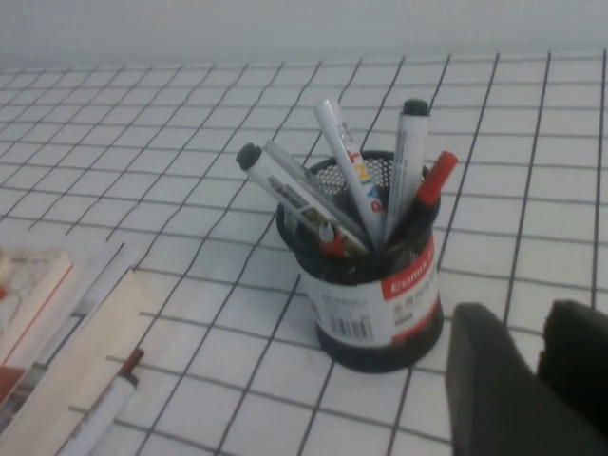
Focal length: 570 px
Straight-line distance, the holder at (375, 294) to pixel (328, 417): 0.088 m.
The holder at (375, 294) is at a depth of 0.311 m.
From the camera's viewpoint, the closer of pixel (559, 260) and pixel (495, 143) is pixel (559, 260).
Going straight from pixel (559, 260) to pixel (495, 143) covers 0.142 m.
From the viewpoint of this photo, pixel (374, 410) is 0.341 m away.
